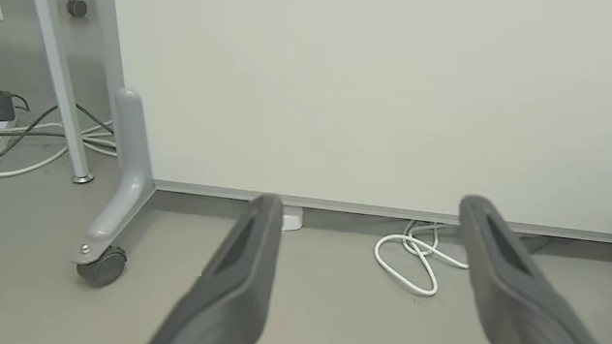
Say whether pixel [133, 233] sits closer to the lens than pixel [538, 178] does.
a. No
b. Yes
a
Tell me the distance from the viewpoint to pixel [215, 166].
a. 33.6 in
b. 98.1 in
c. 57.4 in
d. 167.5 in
a
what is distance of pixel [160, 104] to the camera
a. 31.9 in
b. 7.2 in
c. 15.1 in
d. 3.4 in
a
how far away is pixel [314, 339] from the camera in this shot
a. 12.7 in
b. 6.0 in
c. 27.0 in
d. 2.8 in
c
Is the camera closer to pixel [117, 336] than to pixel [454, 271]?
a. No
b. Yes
b
